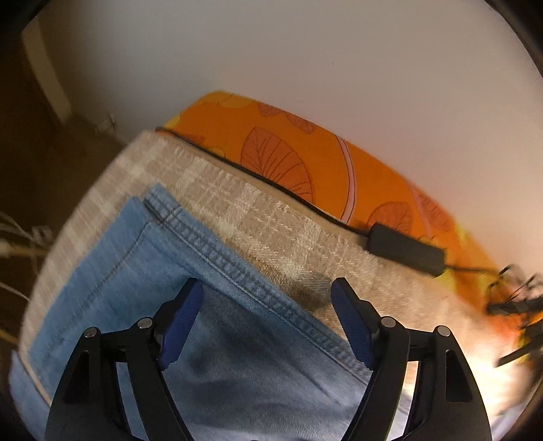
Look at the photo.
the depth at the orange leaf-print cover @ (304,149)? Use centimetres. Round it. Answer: approximately 15 centimetres
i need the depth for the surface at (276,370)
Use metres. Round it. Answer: approximately 0.09 metres
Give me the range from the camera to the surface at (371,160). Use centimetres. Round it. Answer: approximately 15 centimetres
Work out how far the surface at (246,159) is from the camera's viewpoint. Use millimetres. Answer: approximately 148 millimetres
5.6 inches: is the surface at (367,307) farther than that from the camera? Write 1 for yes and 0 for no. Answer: 0
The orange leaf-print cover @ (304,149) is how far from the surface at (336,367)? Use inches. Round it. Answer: approximately 6 inches
